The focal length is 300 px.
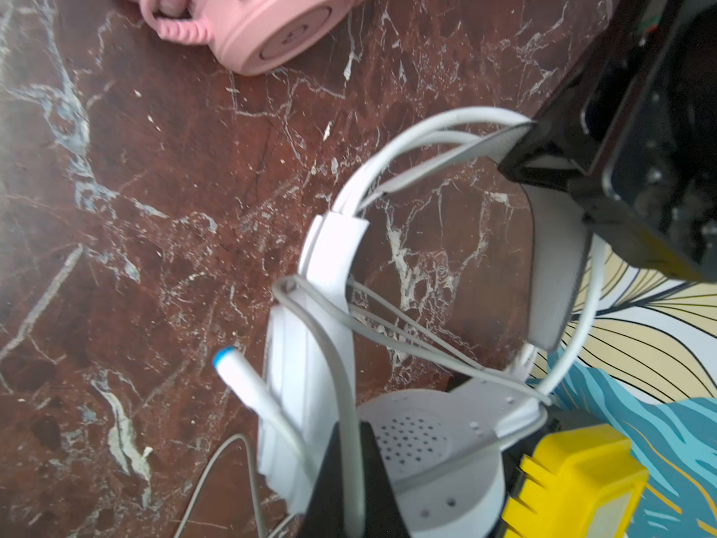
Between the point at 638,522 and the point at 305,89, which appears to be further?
the point at 638,522

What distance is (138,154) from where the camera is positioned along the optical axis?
0.670 feet

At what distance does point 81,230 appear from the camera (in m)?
0.20

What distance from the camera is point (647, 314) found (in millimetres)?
412

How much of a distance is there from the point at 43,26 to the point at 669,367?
660 millimetres

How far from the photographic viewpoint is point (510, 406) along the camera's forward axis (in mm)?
187

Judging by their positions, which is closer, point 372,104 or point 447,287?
point 372,104

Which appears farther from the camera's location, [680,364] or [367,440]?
[680,364]

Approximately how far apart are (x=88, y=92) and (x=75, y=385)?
193mm

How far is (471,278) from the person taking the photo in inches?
15.89

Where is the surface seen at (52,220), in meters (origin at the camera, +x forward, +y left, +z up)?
(0.191, 0.200, 0.030)

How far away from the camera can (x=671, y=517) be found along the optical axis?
377mm

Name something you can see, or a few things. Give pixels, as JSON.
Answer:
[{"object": "cable", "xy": [340, 372]}]

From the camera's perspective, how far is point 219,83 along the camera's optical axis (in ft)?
0.71

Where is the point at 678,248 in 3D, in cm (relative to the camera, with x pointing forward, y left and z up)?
(10.5, -10.7, 0.6)

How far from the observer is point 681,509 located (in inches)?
14.64

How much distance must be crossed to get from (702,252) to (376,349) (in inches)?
11.07

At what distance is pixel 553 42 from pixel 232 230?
429mm
